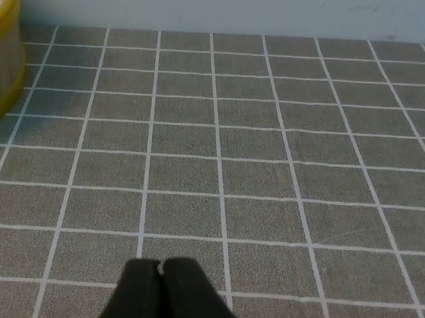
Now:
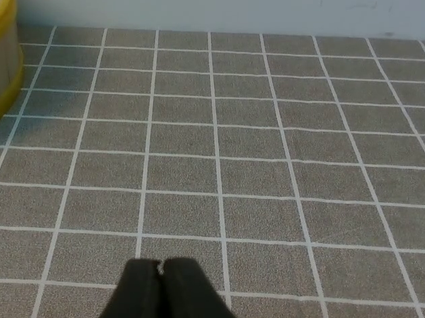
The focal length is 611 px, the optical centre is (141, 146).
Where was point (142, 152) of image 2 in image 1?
[144, 153]
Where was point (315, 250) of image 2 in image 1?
[317, 251]
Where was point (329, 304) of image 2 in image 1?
[330, 305]
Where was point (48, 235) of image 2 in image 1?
[49, 234]
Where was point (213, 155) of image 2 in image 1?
[214, 156]
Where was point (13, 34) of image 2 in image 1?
[16, 33]
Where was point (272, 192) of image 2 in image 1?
[273, 193]
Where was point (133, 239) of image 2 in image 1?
[134, 238]
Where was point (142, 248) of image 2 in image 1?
[144, 247]
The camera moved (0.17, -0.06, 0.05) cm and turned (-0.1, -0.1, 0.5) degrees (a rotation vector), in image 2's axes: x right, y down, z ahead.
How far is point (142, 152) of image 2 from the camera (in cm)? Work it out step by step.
In image 1: (144, 153)
Lens distortion: small
With the camera's turn undone = (144, 153) rotated by (0.1, 0.1, -0.5) degrees = (145, 152)
Shift in x = 145 - 142 = 3 px, too small to triangulate
Depth: about 39.2 cm
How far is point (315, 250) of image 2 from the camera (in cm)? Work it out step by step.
In image 1: (317, 251)
Lens distortion: small
With the camera's turn undone = (317, 251) rotated by (0.1, 0.1, -0.5) degrees = (319, 248)
Shift in x = 319 - 315 = 4 px, too small to triangulate
Depth: about 32.6 cm
